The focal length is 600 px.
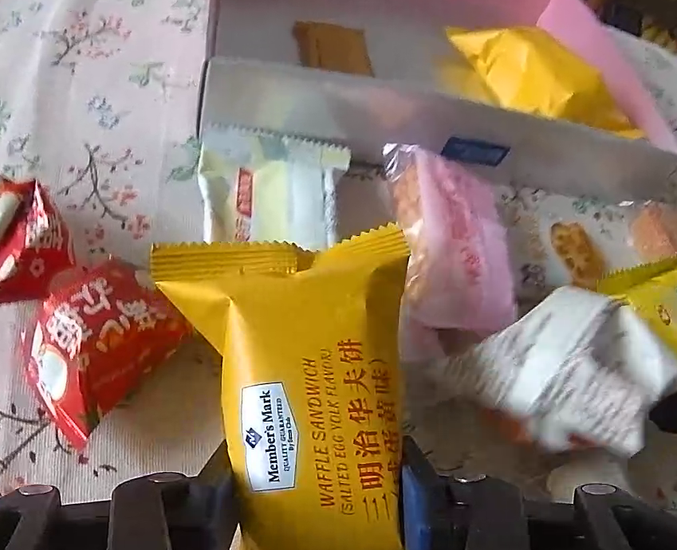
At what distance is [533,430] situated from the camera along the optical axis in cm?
18.6

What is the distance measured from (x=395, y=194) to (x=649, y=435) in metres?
0.155

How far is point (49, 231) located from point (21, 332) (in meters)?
0.039

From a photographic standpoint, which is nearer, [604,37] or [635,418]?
[635,418]

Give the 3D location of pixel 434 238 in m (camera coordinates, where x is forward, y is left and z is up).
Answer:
(0.210, -0.034, 0.013)

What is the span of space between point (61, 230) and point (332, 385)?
0.122 metres

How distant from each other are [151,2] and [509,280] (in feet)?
0.877

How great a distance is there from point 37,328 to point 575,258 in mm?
224

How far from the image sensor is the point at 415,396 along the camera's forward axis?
0.209m

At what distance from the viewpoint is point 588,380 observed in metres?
0.174

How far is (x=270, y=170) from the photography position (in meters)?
0.247

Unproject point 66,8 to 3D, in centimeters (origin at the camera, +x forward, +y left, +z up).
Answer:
(30.3, 15.9, 16.1)

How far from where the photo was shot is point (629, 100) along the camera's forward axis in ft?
1.088

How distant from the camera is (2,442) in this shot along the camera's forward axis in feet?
0.551

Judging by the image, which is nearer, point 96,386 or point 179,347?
point 96,386

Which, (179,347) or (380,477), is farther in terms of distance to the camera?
(179,347)

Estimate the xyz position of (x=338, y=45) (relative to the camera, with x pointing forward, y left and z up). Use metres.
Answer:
(0.315, -0.001, 0.128)

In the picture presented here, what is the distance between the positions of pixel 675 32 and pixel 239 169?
5.672ft

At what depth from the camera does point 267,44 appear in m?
0.314

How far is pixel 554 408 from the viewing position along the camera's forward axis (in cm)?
17.4

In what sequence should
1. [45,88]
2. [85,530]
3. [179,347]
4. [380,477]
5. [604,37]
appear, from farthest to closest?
[604,37], [45,88], [179,347], [380,477], [85,530]

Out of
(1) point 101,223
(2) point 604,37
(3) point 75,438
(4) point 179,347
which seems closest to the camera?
(3) point 75,438

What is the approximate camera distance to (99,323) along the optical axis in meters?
0.166
